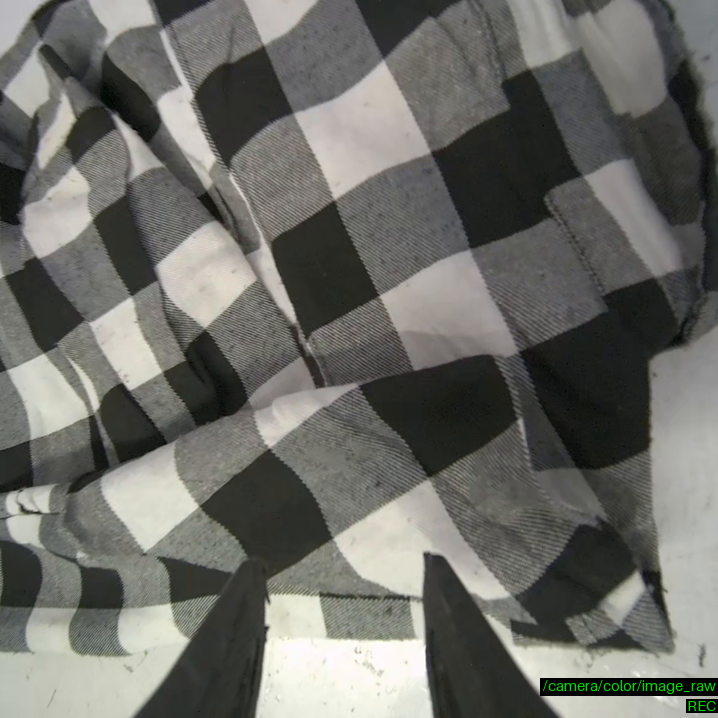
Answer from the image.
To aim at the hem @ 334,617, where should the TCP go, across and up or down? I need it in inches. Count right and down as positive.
[+0, +3]

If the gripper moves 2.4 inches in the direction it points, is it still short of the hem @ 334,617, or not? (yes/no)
no

